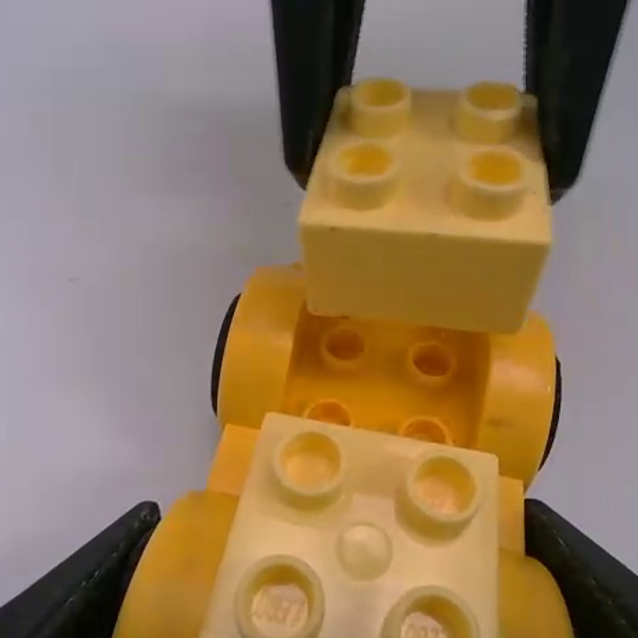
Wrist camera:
- Viewed from the camera, which direction does the black wheels move if it trades places with the held yellow block at (x=421, y=271): right or left?
- Left.
- From the middle of the image, which direction, right or left, should a sideways sweep go so that it reaches the border having never met the black wheels?
- Left.
- Suppose a sheet of paper hides the photo's left half. Would most of the held yellow block at (x=421, y=271) be hidden?
- No.
- To drag a selection box from the center of the held yellow block at (x=421, y=271) to the center of the black wheels in top-origin pixel coordinates, would the y displacement be negative or positive?
- Positive.
